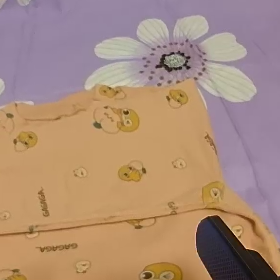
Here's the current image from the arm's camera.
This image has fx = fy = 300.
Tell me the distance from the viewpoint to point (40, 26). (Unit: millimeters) 485 mm
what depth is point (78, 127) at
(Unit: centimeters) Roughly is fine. 31 cm
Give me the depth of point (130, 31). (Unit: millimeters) 462 mm
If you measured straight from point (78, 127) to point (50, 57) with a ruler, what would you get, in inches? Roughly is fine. 7 in
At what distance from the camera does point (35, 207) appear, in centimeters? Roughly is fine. 26 cm
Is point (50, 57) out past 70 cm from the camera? no
